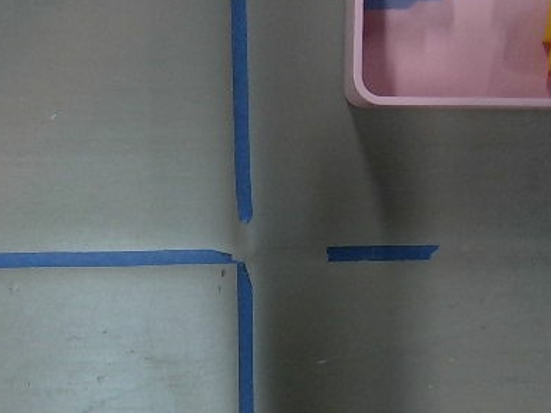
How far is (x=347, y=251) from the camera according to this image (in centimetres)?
44.7

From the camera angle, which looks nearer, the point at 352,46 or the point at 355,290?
the point at 352,46

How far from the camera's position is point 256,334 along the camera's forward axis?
17.62 inches

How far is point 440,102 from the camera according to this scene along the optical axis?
0.34 metres

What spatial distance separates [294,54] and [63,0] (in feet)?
0.51

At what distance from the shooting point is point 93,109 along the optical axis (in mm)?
437

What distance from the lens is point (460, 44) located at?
0.44 metres

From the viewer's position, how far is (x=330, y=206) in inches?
17.52

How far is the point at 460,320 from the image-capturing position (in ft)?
1.48

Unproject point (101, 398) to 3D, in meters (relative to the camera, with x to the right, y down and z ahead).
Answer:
(-0.121, 0.133, 0.446)

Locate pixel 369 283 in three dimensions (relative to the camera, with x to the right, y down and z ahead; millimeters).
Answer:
(64, 52, 448)

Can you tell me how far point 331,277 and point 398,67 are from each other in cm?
14.6

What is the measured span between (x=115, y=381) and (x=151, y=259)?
0.09 metres

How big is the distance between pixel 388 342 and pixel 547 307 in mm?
109

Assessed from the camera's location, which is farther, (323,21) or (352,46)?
(323,21)

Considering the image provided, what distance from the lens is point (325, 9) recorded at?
1.439 ft

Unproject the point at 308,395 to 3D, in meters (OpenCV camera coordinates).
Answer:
(0.023, 0.130, 0.451)

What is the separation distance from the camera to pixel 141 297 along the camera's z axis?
444mm

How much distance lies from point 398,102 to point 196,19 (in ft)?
0.56

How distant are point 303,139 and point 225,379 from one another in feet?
0.56

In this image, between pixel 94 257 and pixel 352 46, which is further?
pixel 94 257
